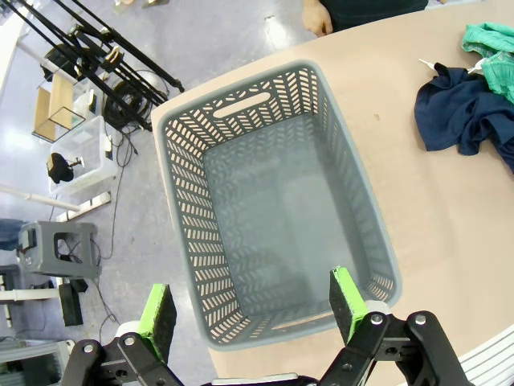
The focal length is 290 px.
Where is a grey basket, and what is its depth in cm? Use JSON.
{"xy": [274, 208], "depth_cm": 43.2}
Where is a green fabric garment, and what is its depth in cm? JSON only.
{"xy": [475, 40], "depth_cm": 35.2}
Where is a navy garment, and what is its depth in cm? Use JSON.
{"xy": [458, 112], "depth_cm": 35.3}
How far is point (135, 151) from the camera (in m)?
1.61
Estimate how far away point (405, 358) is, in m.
0.09
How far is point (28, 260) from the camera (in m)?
1.20
